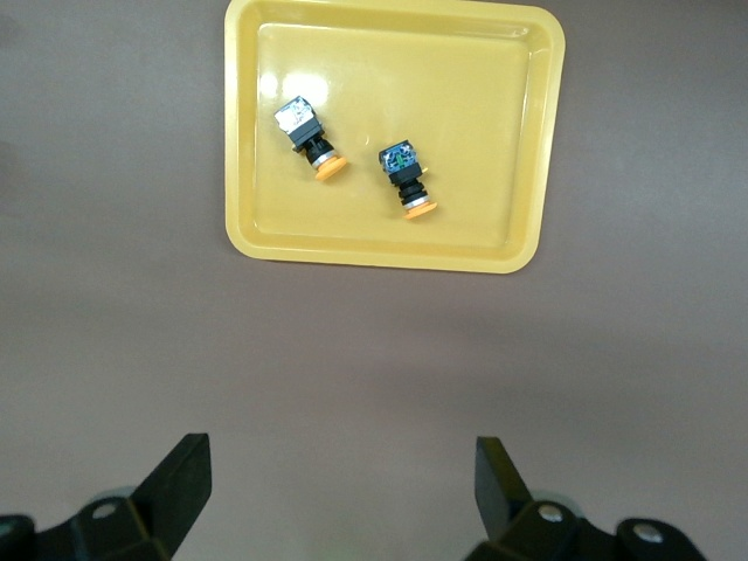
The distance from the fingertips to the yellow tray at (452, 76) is 42.7 cm.
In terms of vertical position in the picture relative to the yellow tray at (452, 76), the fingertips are further down.
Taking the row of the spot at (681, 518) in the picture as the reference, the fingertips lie above it.
